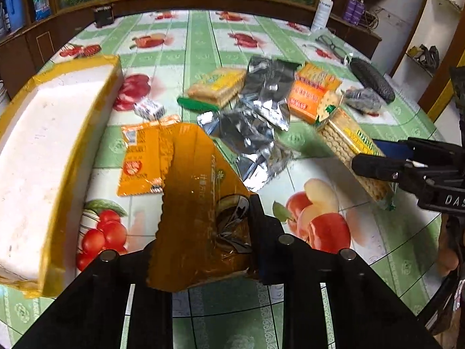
3D dist the orange packet seen at (204, 190) to the silver packet seen at (269, 79) (m) ... 0.20
camera range to the yellow-rimmed tray (m) ... 0.16
width across the silver packet seen at (269, 79) (m) ... 0.05
camera proximity the orange packet seen at (204, 190) vs the silver packet seen at (269, 79) ... orange packet
